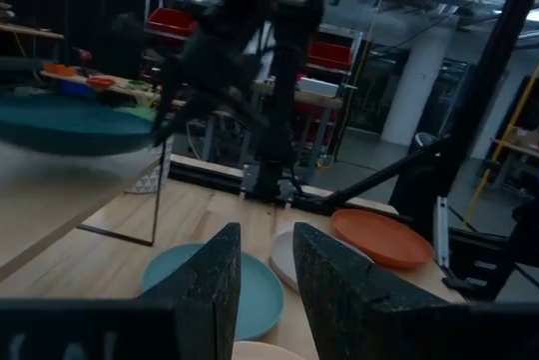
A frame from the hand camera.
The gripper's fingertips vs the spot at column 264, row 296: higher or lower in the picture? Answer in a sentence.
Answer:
The gripper's fingertips are higher in the picture.
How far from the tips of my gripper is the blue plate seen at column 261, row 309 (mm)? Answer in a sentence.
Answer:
The straight-line distance between the gripper tips and the blue plate seen at column 261, row 309 is 339 mm.
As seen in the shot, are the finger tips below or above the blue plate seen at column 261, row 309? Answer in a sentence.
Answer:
The finger tips appear above the blue plate seen at column 261, row 309 in the shot.
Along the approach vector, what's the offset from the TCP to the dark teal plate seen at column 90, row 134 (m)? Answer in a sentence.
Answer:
To be level with the dark teal plate seen at column 90, row 134, the gripper must still advance 0.194 m.
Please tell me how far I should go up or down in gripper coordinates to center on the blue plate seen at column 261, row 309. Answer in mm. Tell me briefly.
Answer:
Move 239 mm down.
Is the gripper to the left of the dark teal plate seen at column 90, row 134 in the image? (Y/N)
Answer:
N
